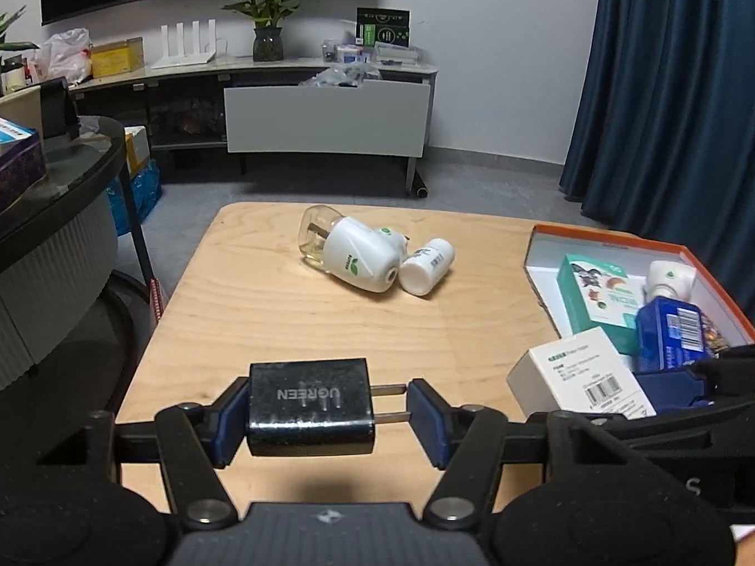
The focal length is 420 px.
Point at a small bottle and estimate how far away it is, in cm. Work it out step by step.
Position in the image: (427, 266)
Opposite edges: (414, 253), (440, 279)
Size in the image = √((440 - 414)² + (279 - 253)²) = 37 px
Physical size ≈ 3.1 cm
Depth = focal length × physical size / size in the image = 420 × 3.1 / 37 = 35.2 cm
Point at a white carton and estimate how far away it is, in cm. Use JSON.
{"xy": [578, 373], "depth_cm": 16.0}
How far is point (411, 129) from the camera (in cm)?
114.1
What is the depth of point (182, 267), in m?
1.031
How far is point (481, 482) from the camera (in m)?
0.069
